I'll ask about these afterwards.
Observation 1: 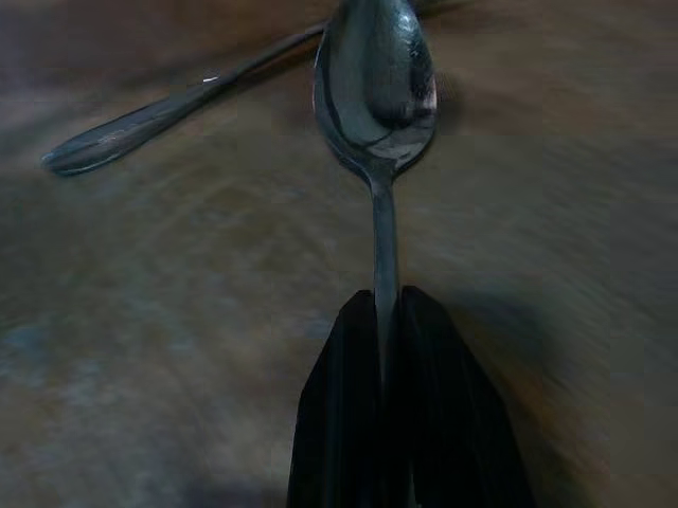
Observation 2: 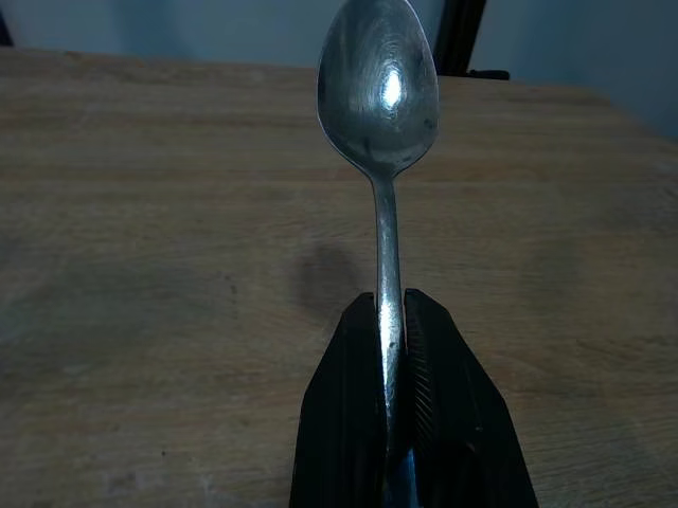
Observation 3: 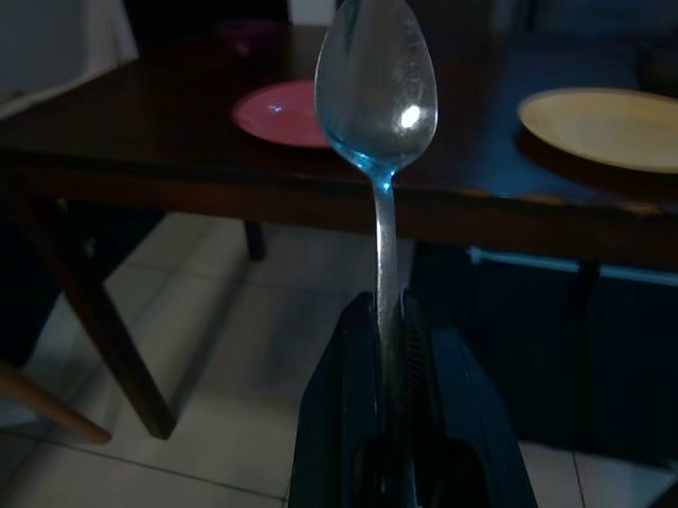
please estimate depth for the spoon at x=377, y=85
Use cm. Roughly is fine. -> About 12 cm
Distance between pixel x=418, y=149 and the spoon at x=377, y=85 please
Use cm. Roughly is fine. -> About 2 cm
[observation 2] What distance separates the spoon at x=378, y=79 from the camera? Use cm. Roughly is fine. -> About 12 cm
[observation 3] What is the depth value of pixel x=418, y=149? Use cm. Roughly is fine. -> About 13 cm
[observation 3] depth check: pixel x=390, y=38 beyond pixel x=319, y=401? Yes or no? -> Yes
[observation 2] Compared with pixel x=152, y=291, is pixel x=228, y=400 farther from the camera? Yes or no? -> No
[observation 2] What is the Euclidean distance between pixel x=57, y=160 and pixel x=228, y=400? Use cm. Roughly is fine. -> About 23 cm
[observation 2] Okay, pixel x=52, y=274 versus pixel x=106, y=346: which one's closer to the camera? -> Pixel x=106, y=346
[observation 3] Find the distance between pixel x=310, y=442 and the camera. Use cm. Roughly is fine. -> About 7 cm
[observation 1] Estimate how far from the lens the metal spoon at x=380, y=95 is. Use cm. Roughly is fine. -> About 12 cm
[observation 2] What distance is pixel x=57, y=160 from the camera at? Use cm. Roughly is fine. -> About 30 cm
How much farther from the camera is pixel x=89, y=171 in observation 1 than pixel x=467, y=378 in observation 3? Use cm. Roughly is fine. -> 7 cm
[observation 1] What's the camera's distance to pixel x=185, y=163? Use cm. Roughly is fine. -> About 15 cm
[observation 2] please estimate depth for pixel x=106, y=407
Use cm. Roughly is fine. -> About 17 cm
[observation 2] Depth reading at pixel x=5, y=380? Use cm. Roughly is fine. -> About 17 cm
